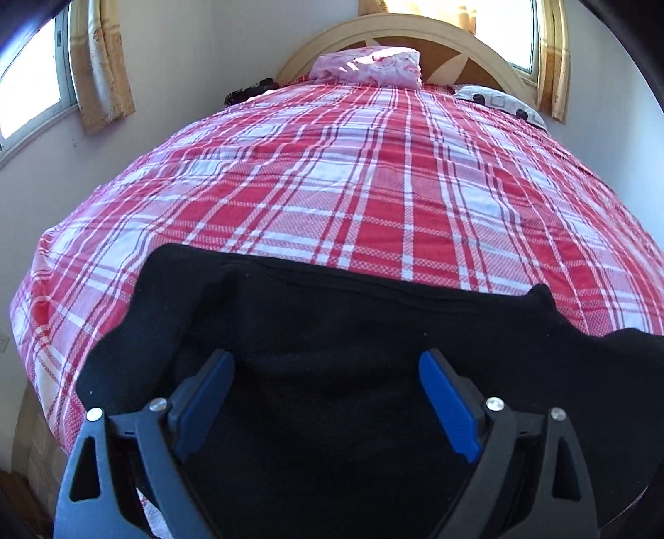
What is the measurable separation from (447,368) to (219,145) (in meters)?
0.42

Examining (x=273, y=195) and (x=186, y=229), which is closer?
(x=186, y=229)

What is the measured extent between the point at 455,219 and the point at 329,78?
3.915 ft

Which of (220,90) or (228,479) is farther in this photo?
(220,90)

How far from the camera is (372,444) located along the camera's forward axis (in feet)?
0.29

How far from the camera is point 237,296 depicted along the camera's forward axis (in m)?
0.12

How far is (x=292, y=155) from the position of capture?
289 mm

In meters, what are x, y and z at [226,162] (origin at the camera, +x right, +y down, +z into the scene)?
(-0.127, -0.157, 0.287)

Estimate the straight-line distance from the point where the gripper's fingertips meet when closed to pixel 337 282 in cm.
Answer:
3.6

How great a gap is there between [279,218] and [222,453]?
6.65 inches

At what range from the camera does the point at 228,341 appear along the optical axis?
0.11 m

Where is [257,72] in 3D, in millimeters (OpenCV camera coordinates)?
(-489, -1544, 1335)

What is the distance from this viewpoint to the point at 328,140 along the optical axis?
0.32 meters

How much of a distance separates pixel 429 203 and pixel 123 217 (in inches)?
13.01

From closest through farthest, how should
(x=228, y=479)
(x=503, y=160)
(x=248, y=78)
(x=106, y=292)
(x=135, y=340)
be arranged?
(x=228, y=479), (x=135, y=340), (x=106, y=292), (x=503, y=160), (x=248, y=78)

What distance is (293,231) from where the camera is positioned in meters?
0.18

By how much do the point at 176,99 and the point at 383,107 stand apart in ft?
4.64

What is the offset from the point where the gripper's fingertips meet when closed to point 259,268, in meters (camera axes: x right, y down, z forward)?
(-0.034, -0.042, 0.002)

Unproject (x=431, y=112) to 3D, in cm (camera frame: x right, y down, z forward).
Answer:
(29.8, -47.5, 54.7)

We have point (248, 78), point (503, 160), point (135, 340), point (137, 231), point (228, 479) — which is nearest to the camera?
point (228, 479)

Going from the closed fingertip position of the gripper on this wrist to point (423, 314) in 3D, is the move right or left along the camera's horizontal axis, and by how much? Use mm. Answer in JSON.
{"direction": "right", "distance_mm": 49}

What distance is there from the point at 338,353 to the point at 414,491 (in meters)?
0.07

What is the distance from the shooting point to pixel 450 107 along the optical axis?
2.153ft

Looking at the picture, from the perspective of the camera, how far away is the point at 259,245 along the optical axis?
175 millimetres

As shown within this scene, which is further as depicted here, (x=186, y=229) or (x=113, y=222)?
(x=113, y=222)

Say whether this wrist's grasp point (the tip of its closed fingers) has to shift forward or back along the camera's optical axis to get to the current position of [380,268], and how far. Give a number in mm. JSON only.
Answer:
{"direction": "forward", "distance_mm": 30}

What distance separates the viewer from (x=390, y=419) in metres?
0.09
